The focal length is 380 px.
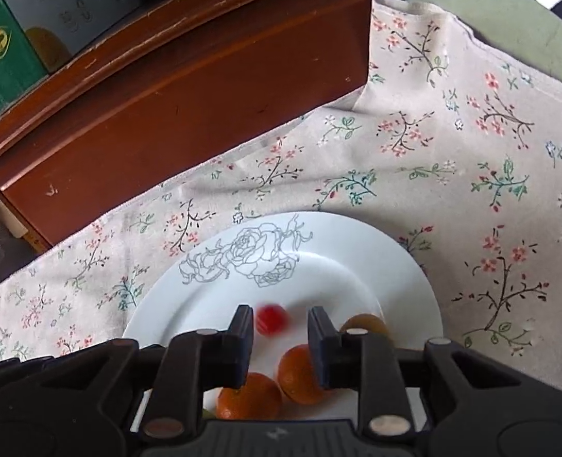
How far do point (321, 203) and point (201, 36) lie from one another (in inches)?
6.68

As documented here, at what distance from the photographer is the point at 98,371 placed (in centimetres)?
7.6

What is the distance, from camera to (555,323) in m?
0.159

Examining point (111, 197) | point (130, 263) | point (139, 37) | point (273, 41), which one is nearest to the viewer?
point (139, 37)

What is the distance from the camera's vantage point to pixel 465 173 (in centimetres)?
24.3

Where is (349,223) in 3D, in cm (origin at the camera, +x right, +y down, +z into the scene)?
(4.4, -0.3, 24.7)

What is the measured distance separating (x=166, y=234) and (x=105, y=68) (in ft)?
0.507

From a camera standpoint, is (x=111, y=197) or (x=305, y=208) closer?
(x=305, y=208)

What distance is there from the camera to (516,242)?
200mm

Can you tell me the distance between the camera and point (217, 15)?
10.37 inches

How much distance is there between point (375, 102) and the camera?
0.332m

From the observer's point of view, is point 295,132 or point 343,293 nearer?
point 343,293

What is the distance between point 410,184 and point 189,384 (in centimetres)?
22.4

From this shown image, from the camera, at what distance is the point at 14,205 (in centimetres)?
36.1

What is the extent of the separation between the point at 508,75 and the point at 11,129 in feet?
1.290

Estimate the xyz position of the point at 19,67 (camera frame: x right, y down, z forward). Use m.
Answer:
(-0.225, -0.138, 0.252)

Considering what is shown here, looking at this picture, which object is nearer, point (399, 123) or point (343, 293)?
point (343, 293)

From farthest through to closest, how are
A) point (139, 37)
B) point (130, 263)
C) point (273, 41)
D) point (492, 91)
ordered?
1. point (130, 263)
2. point (273, 41)
3. point (139, 37)
4. point (492, 91)

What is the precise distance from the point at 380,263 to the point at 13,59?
33.2cm

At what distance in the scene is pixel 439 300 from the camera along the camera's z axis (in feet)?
0.660

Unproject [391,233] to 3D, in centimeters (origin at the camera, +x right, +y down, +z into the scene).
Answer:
(7.2, 0.3, 24.4)

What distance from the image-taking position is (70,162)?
336 mm

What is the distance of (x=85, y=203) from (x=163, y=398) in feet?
1.192
